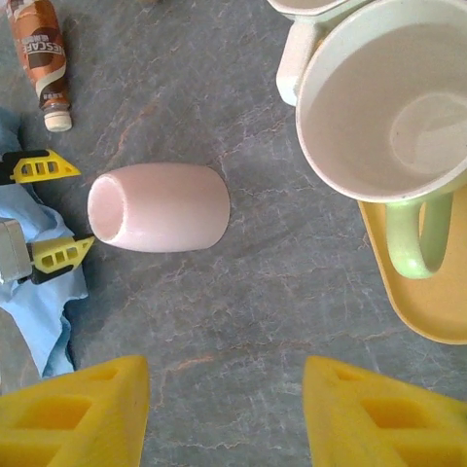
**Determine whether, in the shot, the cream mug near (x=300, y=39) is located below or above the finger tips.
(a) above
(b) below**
a

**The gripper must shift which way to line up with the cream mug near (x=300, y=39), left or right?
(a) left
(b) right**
b

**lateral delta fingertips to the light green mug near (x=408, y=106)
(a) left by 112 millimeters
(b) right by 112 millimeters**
b

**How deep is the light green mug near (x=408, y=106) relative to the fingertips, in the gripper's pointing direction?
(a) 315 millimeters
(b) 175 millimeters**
b

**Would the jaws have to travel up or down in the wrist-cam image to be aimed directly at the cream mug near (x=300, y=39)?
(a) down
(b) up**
b

